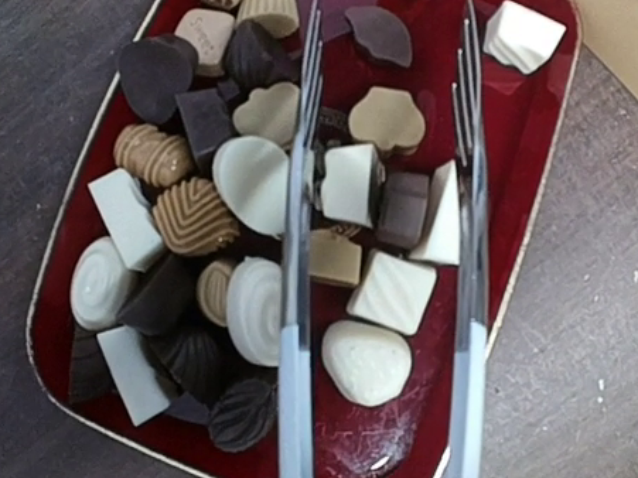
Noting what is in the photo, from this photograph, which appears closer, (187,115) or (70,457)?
(187,115)

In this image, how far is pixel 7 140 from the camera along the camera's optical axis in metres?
0.192

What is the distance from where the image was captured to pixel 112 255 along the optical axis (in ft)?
0.552

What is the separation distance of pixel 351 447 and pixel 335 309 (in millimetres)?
56

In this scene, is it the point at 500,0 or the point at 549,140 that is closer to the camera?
the point at 549,140

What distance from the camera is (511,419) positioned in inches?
6.89

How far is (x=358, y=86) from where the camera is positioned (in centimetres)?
18.5

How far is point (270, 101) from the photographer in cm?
16.6

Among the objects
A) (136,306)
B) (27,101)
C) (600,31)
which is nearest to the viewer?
(136,306)

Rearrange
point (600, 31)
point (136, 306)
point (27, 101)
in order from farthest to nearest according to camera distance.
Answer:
point (27, 101) > point (600, 31) > point (136, 306)

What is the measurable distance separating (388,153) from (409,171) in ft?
0.050

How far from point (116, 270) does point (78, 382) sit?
0.044 metres

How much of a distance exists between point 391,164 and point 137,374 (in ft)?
0.400

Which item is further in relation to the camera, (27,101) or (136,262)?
(27,101)

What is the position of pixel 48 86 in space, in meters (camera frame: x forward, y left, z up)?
(0.193, 0.128, 0.071)

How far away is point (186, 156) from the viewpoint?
17.2cm

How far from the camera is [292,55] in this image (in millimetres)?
187

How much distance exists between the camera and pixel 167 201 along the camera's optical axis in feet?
0.539

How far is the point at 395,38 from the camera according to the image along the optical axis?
173 mm

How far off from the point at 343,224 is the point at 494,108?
0.083 metres

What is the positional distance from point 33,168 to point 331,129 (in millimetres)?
136

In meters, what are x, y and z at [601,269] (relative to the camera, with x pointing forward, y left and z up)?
(0.178, -0.120, -0.012)

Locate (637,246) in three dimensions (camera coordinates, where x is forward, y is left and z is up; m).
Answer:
(0.178, -0.140, -0.002)
